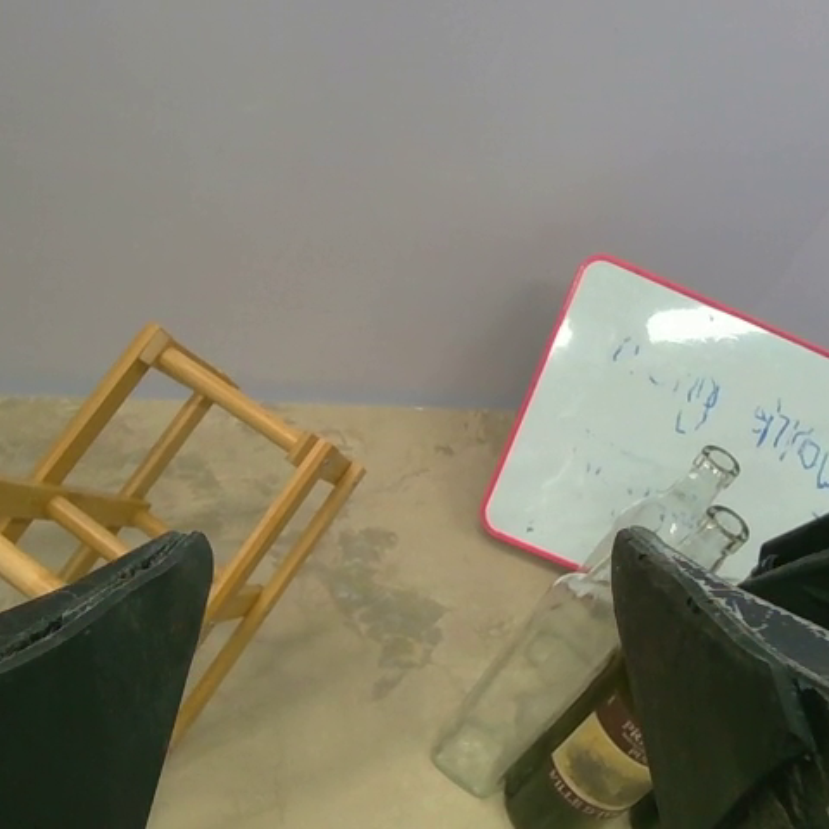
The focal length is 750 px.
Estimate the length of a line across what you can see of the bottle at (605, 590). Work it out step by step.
Real span: about 30.8 cm
Edges: (456, 781), (718, 447)
Span in the image = sqrt((718 - 456)^2 + (781 - 447)^2) = 424 px
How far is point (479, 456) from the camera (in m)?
0.837
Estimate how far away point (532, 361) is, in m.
0.896
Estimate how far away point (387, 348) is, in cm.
79.7
